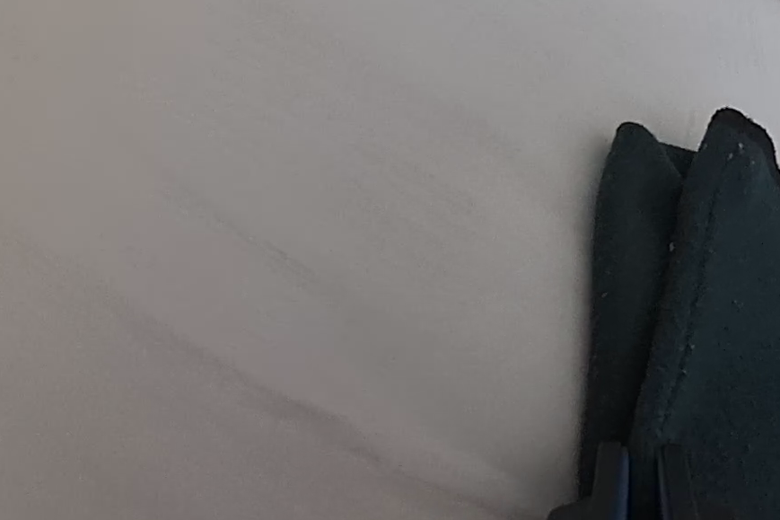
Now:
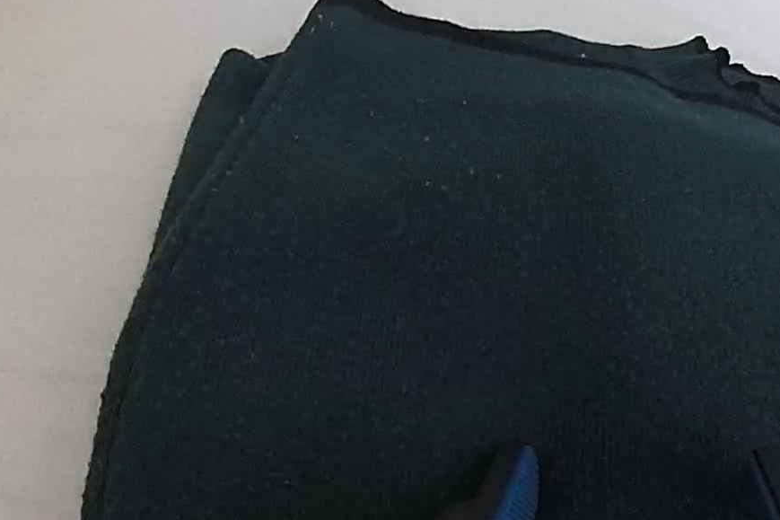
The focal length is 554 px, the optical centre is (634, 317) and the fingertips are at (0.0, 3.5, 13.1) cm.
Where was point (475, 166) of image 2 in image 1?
out of view
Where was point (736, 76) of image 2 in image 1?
out of view
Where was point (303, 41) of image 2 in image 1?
[720, 165]
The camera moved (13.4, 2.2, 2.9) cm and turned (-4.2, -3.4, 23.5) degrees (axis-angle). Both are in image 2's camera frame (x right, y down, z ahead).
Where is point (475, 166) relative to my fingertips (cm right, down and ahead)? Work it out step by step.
Match in image 1: out of view, so can't triangulate
Depth by eye ~ 15.2 cm
Right of the camera ~ -4.6 cm
Down from the camera ~ -4.4 cm
Offset = (right, down, depth) - fingertips = (-4.6, -4.4, 15.2) - (0.0, 3.5, 13.1) = (-4.6, -7.9, 2.1) cm
If I closed now, would that point be between the fingertips? no
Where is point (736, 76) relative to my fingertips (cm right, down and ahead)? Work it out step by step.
Match in image 1: out of view, so can't triangulate
Depth by eye ~ 27.3 cm
Right of the camera ~ 5.4 cm
Down from the camera ~ -12.8 cm
Offset = (right, down, depth) - fingertips = (5.4, -12.8, 27.3) - (0.0, 3.5, 13.1) = (5.4, -16.3, 14.2) cm
If I closed now, would that point be between the fingertips? no
